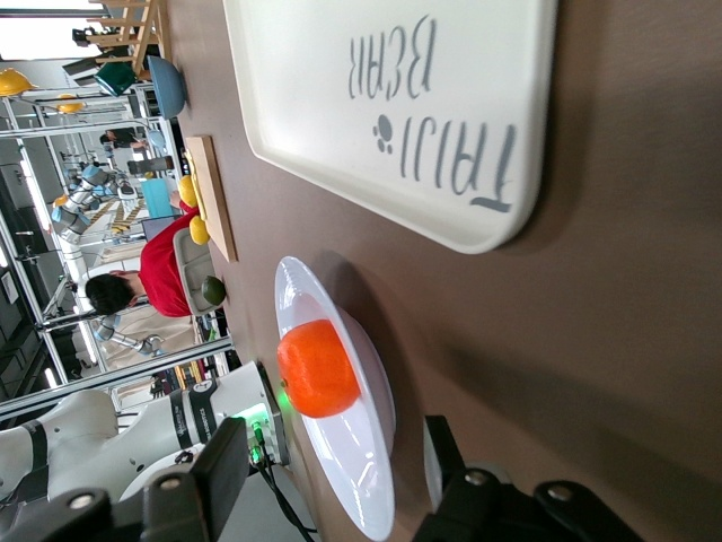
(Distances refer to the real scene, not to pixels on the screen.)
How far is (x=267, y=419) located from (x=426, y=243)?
2.420 feet

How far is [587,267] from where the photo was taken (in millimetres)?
135

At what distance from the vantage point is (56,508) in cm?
10.1

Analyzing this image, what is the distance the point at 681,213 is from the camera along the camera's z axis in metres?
0.106

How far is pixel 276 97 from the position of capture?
36.4cm

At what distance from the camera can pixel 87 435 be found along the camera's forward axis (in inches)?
30.43

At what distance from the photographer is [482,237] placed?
0.532 feet

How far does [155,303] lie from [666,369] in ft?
7.163

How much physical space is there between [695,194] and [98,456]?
909 mm

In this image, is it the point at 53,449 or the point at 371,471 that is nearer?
the point at 371,471

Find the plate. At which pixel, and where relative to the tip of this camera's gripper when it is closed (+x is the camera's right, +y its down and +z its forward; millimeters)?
(361,452), offset (9, 86, 190)

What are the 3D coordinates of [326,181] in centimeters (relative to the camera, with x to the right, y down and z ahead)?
(-2.4, -6.0, 28.6)

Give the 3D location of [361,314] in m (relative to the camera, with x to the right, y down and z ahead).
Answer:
(-0.002, 0.030, 0.318)

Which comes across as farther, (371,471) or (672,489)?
(371,471)

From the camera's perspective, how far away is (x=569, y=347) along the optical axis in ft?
0.490

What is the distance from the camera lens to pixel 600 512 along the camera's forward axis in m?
0.096

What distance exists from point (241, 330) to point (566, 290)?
3.377ft

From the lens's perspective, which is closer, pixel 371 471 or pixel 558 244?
pixel 558 244
